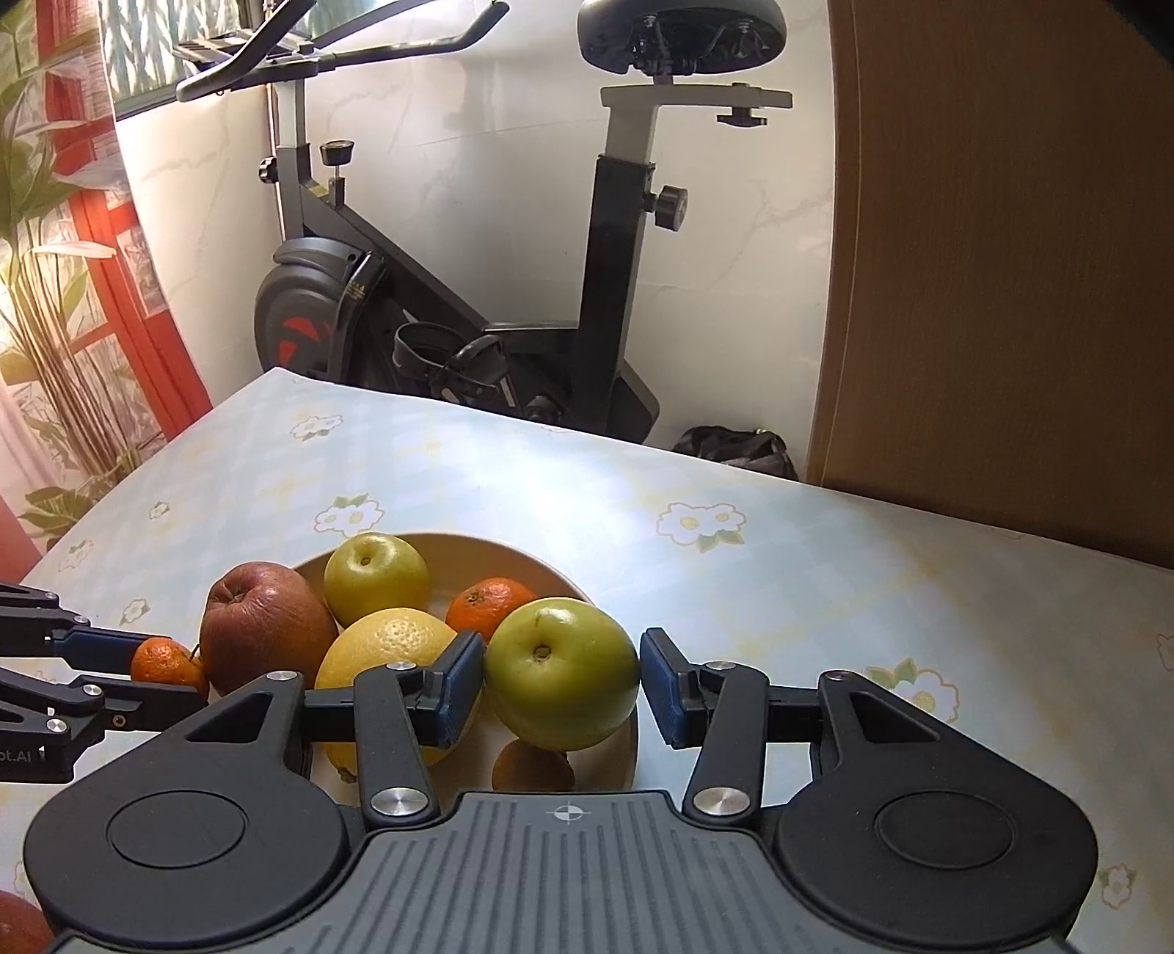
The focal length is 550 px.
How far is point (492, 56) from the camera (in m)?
0.72
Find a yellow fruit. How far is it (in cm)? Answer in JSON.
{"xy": [405, 634], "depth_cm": 17.0}
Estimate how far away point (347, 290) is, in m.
0.79
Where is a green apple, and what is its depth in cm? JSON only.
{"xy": [560, 664], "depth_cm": 12.6}
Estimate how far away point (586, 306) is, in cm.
66.9
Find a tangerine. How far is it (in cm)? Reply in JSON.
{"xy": [478, 607], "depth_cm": 20.2}
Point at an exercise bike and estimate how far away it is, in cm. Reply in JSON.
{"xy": [348, 310], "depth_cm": 80.0}
